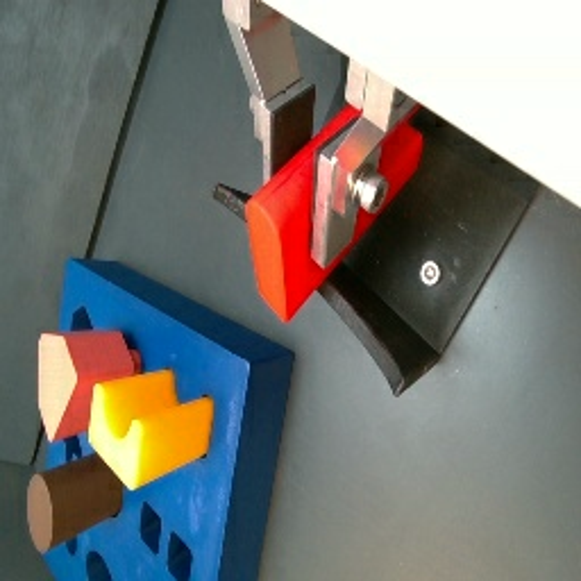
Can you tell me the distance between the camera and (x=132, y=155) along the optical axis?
0.356m

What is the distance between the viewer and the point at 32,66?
0.324 m

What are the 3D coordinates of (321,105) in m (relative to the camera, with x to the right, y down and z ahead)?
(0.025, -0.094, 0.237)

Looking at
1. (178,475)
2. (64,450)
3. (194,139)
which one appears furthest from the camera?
(64,450)

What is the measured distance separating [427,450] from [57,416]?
23.2 cm

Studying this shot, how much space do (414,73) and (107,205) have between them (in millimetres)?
378

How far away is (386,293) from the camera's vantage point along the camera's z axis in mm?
205

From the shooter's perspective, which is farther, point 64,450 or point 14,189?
point 14,189

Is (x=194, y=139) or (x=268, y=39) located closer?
(x=268, y=39)

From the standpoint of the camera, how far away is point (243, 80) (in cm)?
27.5

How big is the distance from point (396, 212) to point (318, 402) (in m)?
0.104

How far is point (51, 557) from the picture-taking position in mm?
343

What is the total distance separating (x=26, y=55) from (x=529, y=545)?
46.1 cm

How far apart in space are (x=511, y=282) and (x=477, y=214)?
0.031 meters

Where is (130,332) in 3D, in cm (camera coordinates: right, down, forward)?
(-11.7, 2.3, 27.1)

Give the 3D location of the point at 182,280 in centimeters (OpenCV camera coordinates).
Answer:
(-8.9, -0.8, 31.2)

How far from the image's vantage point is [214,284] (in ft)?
0.953

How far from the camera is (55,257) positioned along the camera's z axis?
0.386 meters

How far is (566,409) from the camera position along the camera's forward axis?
16.4cm

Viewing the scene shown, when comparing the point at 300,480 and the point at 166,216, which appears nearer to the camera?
the point at 300,480

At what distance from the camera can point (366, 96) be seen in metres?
0.100

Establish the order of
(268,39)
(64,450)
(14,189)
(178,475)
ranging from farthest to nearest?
(14,189), (64,450), (178,475), (268,39)

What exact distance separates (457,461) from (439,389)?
30 mm
